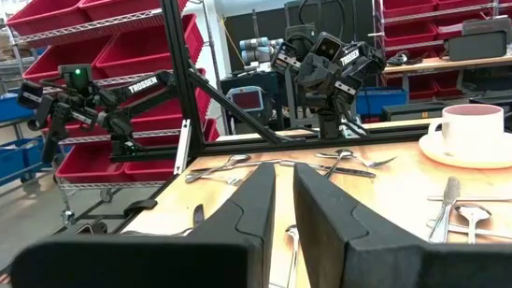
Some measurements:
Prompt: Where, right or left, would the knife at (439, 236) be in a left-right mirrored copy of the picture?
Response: left

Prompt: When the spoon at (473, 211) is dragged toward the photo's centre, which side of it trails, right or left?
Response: right

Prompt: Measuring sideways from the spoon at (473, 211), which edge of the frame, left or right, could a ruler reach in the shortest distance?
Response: right

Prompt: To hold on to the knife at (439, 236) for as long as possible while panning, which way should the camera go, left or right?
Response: right

